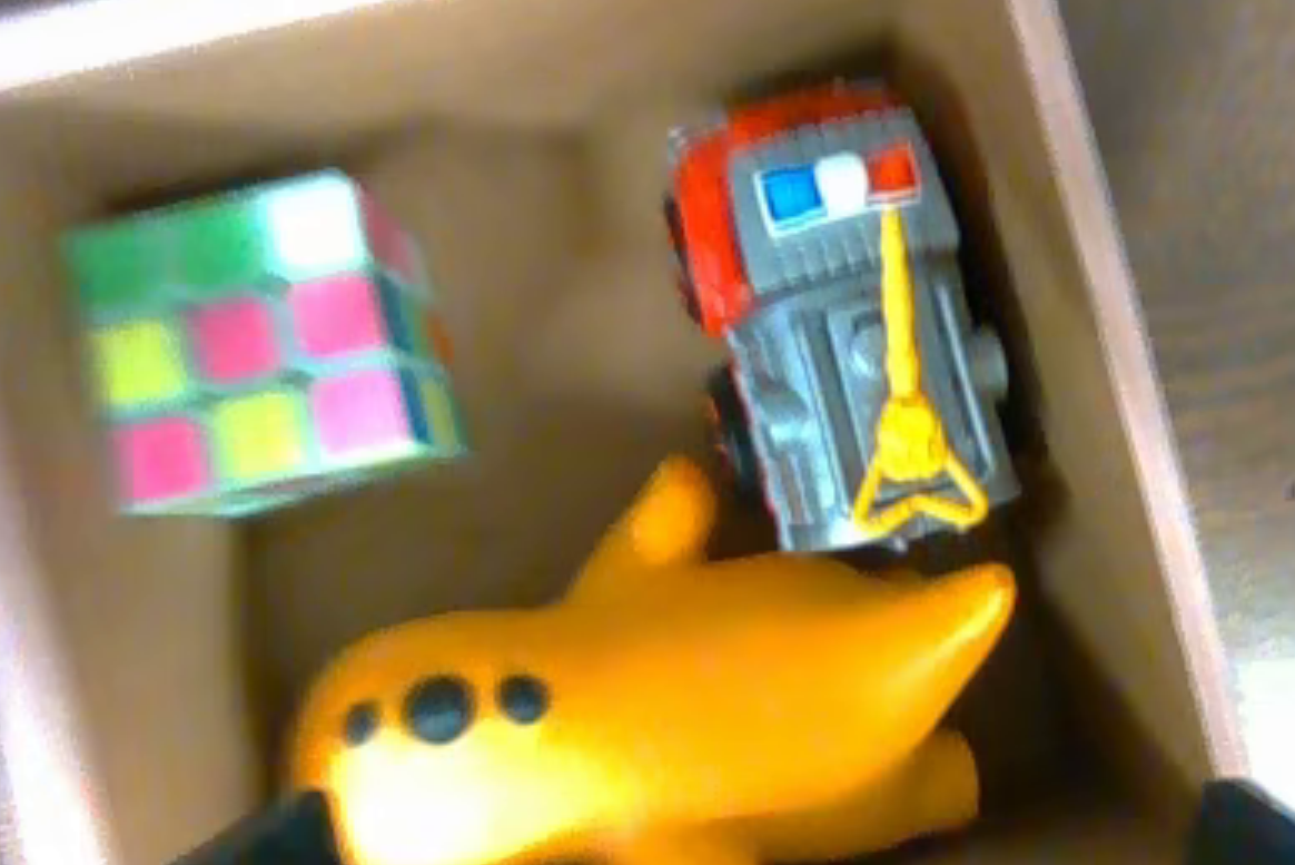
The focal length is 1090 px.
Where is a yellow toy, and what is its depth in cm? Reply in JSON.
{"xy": [665, 736], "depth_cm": 20.4}
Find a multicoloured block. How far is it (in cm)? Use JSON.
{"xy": [265, 345], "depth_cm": 20.9}
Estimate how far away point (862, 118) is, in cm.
20.8
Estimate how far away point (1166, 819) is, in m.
0.208
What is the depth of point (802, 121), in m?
0.221
